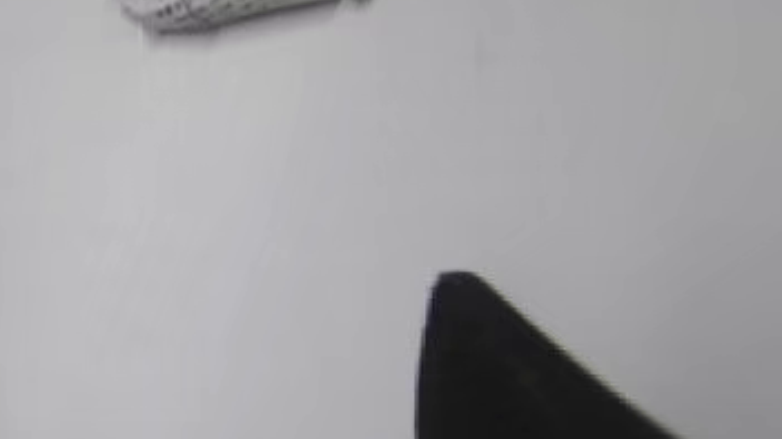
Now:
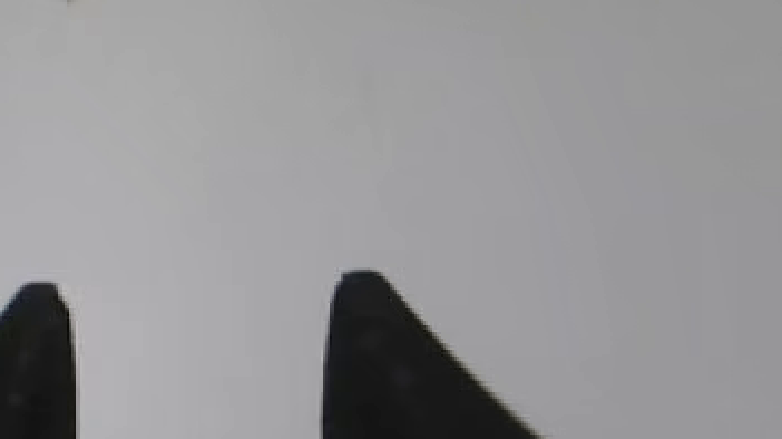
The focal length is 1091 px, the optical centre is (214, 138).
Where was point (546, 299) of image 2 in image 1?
[711, 405]
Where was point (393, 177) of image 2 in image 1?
[511, 216]
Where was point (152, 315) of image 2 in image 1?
[201, 421]
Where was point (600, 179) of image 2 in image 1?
out of view
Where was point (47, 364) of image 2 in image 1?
on the gripper
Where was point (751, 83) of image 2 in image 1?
out of view
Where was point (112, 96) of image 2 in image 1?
[146, 97]
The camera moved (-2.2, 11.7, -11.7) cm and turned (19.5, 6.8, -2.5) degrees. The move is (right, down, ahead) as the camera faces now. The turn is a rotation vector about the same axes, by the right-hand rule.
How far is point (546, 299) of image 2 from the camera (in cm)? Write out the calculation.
Match in image 1: (711, 405)
Lens distortion: small
Corrected for the turn = (711, 405) rotated by (-19.5, -6.8, 2.5) degrees = (604, 850)
Parallax in y = 850 - 299 = 551 px
Pixels from centre = 850 - 138 = 712 px
Depth = (focal length × move down - pixels from centre × move ahead) / parallax = (1091 × 11.7 - 712 × (-11.7)) / 551 = (12764.7 - (-8330.4)) / 551 = 21095.1 / 551 = 38.3 cm
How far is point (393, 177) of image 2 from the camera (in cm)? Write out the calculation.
Match in image 1: (511, 216)
Lens distortion: small
Corrected for the turn = (511, 216) rotated by (-19.5, -6.8, 2.5) degrees = (382, 619)
Parallax in y = 619 - 177 = 442 px
Pixels from centre = 619 - 138 = 481 px
Depth = (focal length × move down - pixels from centre × move ahead) / parallax = (1091 × 11.7 - 481 × (-11.7)) / 442 = (12764.7 - (-5627.7)) / 442 = 18392.4 / 442 = 41.6 cm
